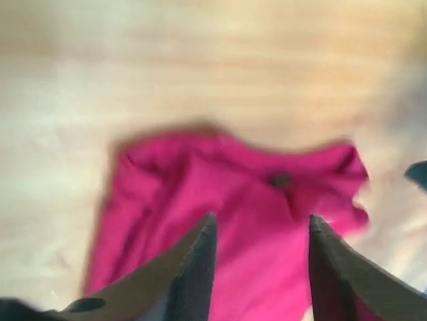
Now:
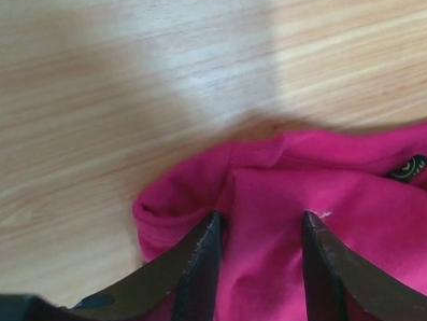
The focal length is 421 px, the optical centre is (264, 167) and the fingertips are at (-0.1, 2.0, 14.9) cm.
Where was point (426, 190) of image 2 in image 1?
[285, 194]
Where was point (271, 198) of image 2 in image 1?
[204, 176]
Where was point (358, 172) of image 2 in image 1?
[252, 170]
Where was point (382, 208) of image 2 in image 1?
[260, 199]
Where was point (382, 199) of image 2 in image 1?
[261, 194]
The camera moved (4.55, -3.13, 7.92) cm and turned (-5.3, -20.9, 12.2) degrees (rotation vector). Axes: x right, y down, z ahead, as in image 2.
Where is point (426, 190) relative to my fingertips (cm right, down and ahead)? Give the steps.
In image 1: (285, 194)
Lens distortion: small
Without the rotation = (285, 194) rotated by (5.3, 20.9, -12.2) degrees = (450, 133)
Disparity in y = 133 - 190 = -57 px
Pixels from centre = 133 - 167 = -34 px
Depth = (focal length * move down - pixels from centre * move ahead) / disparity = (421 * (-3.13) - (-34) * 7.92) / (-57) = (-1317.73 - (-269.28)) / (-57) = -1048.45 / (-57) = 18.4 cm
Right of the camera = (x - centre x) * depth / focal length = (426 - 264) * 18.4 / 421 = 7.1 cm
Down from the camera = (y - centre y) * depth / focal length = (190 - 167) * 18.4 / 421 = 1.0 cm
From the fingertips = (right, down, depth) - fingertips = (7.1, 1.0, 18.4) - (-0.1, 2.0, 14.9) = (7.2, -1.0, 3.5) cm
Would closing now pinch that exact spot? no
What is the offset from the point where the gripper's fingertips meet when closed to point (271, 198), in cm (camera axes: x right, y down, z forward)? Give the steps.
In image 1: (204, 176)
Lens distortion: small
Without the rotation = (204, 176) rotated by (5.3, 20.9, -12.2) degrees = (358, 133)
Disparity in x = 358 - 271 = 87 px
Pixels from centre = 358 - 264 = 94 px
Depth = (focal length * move right - pixels from centre * move ahead) / disparity = (421 * 4.55 - 94 * 7.92) / 87 = (1915.55 - 744.48) / 87 = 1171.07 / 87 = 13.5 cm
Right of the camera = (x - centre x) * depth / focal length = (271 - 264) * 13.5 / 421 = 0.2 cm
Down from the camera = (y - centre y) * depth / focal length = (198 - 167) * 13.5 / 421 = 1.0 cm
From the fingertips = (right, down, depth) - fingertips = (0.2, 1.0, 13.5) - (-0.1, 2.0, 14.9) = (0.3, -1.0, -1.4) cm
Would closing now pinch that exact spot? maybe
